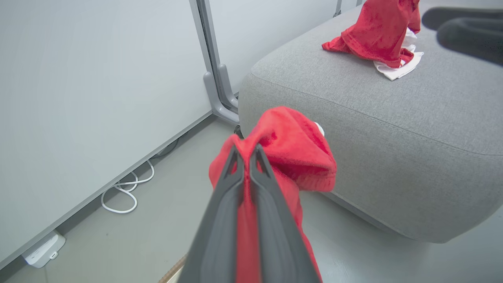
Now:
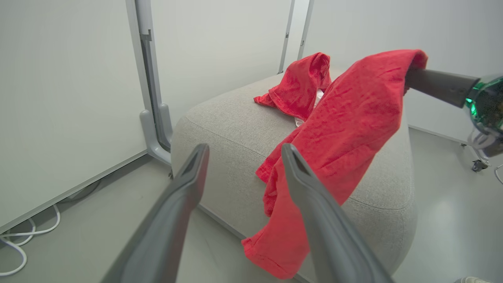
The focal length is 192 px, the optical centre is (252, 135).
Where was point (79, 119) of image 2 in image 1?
[156, 86]
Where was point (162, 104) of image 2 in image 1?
[220, 65]
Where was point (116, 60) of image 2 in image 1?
[178, 24]
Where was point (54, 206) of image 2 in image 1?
[148, 161]
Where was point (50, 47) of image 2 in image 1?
[124, 20]
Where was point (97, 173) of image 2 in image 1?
[176, 133]
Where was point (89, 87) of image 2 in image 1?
[160, 55]
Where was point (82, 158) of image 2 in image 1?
[163, 121]
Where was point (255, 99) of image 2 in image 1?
[324, 45]
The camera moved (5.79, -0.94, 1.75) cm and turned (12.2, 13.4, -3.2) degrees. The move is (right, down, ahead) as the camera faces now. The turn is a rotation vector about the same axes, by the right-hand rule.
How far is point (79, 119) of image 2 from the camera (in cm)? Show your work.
Match in image 1: (156, 86)
Lens distortion: too large to triangulate
Depth by eye ≈ 52.2 cm
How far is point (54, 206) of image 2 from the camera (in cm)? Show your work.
Match in image 1: (148, 161)
Lens distortion: too large to triangulate
Depth by eye ≈ 57.8 cm
